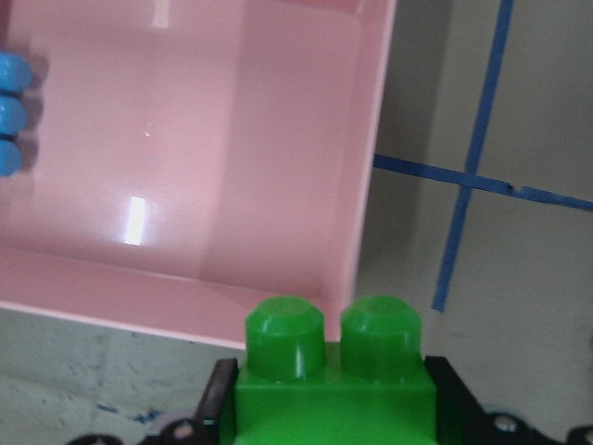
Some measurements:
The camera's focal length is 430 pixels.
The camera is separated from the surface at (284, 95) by 32.8 centimeters.
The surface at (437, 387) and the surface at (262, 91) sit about 25.7 centimeters from each other.
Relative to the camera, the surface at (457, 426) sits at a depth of 12.2 centimeters.
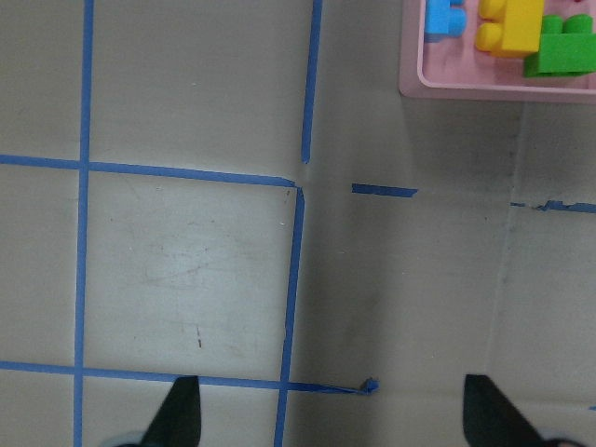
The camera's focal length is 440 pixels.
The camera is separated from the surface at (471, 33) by 45.4 centimeters.
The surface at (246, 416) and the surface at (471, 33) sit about 50.0 centimeters from each other.
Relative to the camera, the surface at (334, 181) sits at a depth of 48.1 centimeters.
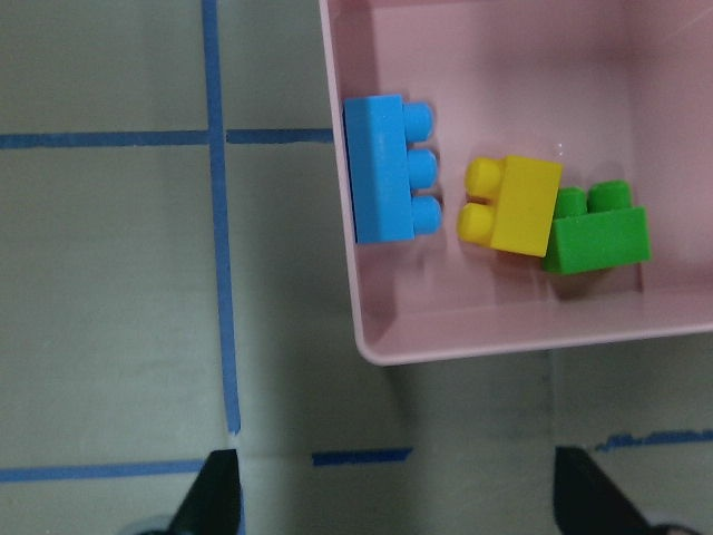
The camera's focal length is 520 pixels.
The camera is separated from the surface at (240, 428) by 38.7 centimeters.
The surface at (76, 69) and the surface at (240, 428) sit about 27.6 centimeters from each other.
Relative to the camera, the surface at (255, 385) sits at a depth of 38.2 centimeters.
